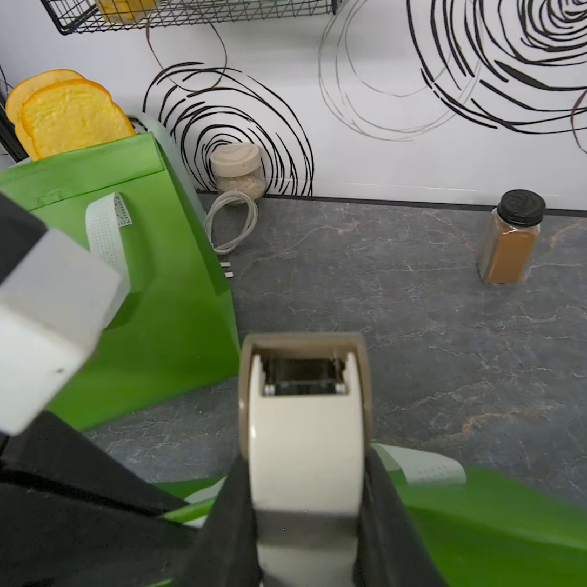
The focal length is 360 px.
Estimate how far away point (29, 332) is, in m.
0.068
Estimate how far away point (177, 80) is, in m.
0.566
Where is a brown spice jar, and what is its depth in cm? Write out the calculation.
Position in the image: (512, 236)
Opposite edges: (491, 284), (528, 190)
Apparent span = sqrt((528 - 491)^2 + (284 - 190)^2) = 101 px
Actual span ≈ 11.1 cm
Depth = focal length * actual span / apparent span = 360 * 11.1 / 101 = 39.6 cm
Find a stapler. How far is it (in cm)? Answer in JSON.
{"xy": [304, 432], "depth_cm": 7.3}
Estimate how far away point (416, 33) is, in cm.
43.5
